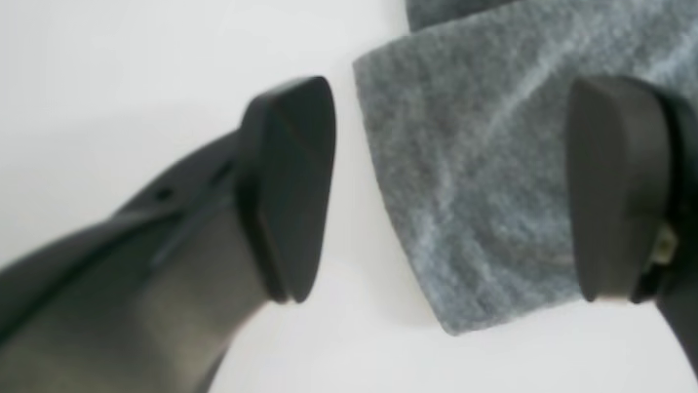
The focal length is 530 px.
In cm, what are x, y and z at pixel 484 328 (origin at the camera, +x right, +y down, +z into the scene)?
(4.0, 3.9, 15.6)

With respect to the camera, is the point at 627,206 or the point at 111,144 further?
the point at 111,144

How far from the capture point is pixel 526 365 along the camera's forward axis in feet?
0.52

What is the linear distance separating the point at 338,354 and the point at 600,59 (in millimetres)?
117

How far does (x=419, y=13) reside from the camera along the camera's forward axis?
0.435 feet

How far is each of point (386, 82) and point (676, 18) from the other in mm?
76

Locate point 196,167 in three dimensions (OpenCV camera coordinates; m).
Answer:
(-0.024, -0.005, 0.092)

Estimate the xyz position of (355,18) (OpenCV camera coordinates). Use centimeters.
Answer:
(0.2, -4.7, 13.8)

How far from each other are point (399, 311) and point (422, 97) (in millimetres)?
66

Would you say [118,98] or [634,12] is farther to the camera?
[118,98]

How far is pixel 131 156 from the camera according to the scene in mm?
170

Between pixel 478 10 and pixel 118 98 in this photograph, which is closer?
pixel 478 10

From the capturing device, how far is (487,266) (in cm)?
14.8

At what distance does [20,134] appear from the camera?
17.7cm

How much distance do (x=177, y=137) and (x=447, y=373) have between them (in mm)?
106

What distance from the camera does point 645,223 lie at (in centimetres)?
7.2

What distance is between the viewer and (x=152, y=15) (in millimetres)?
154

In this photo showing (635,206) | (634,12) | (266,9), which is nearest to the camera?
(635,206)

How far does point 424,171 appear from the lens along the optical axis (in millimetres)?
145

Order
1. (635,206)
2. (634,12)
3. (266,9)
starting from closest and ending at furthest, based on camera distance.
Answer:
(635,206), (634,12), (266,9)

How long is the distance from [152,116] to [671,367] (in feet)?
0.55

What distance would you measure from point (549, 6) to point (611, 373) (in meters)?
0.11

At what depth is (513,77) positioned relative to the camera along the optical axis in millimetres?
130
